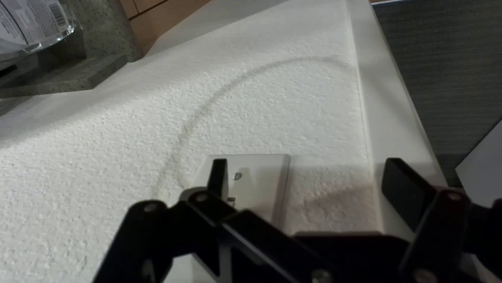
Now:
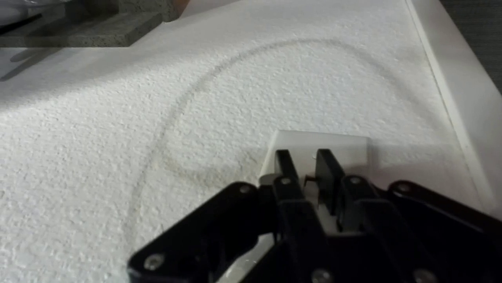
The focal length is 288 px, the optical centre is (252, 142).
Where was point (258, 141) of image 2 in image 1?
[189, 168]
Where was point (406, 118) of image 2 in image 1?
[325, 132]
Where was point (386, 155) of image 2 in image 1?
[301, 170]
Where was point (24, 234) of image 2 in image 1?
out of view
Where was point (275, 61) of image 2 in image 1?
[221, 89]
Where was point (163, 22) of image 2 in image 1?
[128, 63]
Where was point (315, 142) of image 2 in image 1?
[238, 163]
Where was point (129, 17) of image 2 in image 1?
[95, 61]
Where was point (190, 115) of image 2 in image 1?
[134, 149]
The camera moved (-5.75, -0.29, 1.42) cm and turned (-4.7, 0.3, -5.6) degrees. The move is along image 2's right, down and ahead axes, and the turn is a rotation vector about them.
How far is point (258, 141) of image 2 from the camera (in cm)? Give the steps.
Same point in image 1: (189, 168)
Lens distortion: small
Without the rotation = (189, 168) rotated by (4.7, -0.3, 5.6) degrees = (187, 138)
Shift in x = 187 - 258 = -71 px
Pixels from centre = 187 - 252 = -65 px
Depth = (focal length * move right - pixels from centre * move ahead) / shift = (288 * (-5.75) - (-65) * 1.42) / (-71) = (-1656 - (-92.3)) / (-71) = -1563.7 / (-71) = 22.0 cm
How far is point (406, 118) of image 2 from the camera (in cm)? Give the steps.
Same point in image 1: (325, 132)
Lens distortion: small
Without the rotation = (325, 132) rotated by (4.7, -0.3, 5.6) degrees = (326, 115)
Shift in x = 326 - 406 = -80 px
Pixels from centre = 326 - 252 = 74 px
Depth = (focal length * move right - pixels from centre * move ahead) / shift = (288 * (-5.75) - 74 * 1.42) / (-80) = (-1656 - 105.08) / (-80) = -1761.08 / (-80) = 22.0 cm
